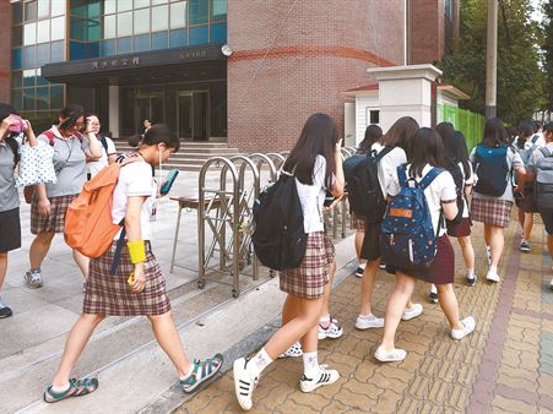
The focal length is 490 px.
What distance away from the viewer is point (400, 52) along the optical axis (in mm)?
25756

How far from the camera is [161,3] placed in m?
23.3

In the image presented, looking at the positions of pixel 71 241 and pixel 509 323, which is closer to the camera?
pixel 71 241

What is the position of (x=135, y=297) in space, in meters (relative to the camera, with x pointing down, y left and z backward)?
(0.52, 0.81, -2.89)

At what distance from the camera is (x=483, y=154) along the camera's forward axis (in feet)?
17.0

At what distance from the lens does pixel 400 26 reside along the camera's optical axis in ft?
83.9

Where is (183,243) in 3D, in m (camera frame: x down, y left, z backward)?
(0.53, 1.36, -7.35)

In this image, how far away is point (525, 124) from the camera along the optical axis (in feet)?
23.1

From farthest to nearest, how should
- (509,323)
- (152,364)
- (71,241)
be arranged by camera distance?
(509,323)
(152,364)
(71,241)

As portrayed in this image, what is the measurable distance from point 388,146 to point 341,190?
0.95 metres

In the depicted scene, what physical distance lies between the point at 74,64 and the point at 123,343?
23.0 metres

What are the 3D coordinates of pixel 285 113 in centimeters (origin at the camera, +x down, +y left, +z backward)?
(-373, -35, -1964)

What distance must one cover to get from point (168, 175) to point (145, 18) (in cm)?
2299

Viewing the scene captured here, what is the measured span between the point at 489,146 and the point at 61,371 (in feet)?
14.6

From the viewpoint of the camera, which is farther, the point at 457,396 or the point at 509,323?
the point at 509,323

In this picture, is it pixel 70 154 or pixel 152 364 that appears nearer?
pixel 152 364

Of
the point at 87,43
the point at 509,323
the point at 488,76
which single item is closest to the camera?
the point at 509,323

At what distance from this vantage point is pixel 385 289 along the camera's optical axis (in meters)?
5.18

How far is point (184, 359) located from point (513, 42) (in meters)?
26.4

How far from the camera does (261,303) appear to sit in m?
4.70

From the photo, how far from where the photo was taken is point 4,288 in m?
5.15

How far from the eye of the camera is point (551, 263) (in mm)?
6176

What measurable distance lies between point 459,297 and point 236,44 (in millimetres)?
17748
